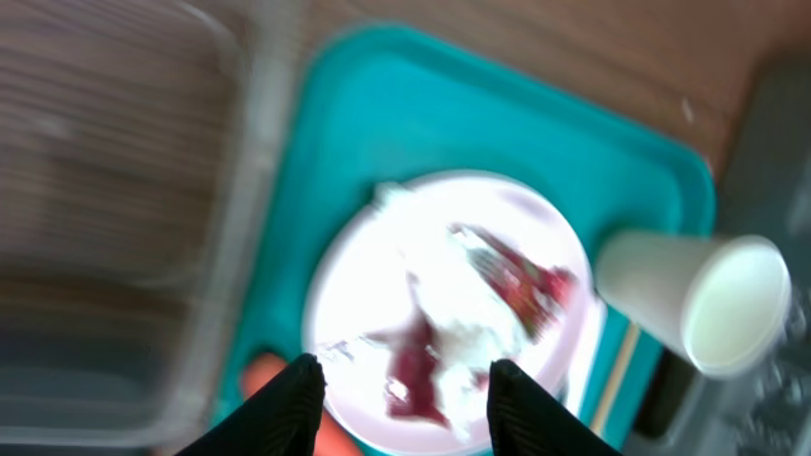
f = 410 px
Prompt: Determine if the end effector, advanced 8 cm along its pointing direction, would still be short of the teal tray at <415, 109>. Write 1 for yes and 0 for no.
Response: 1

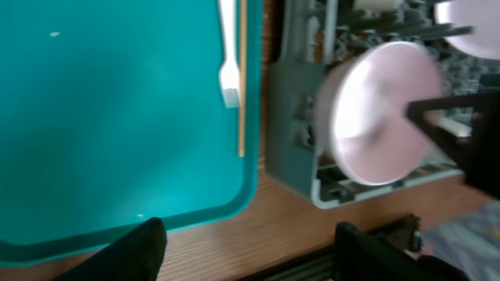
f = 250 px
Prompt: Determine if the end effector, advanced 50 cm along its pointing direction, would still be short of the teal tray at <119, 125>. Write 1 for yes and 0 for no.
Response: 0

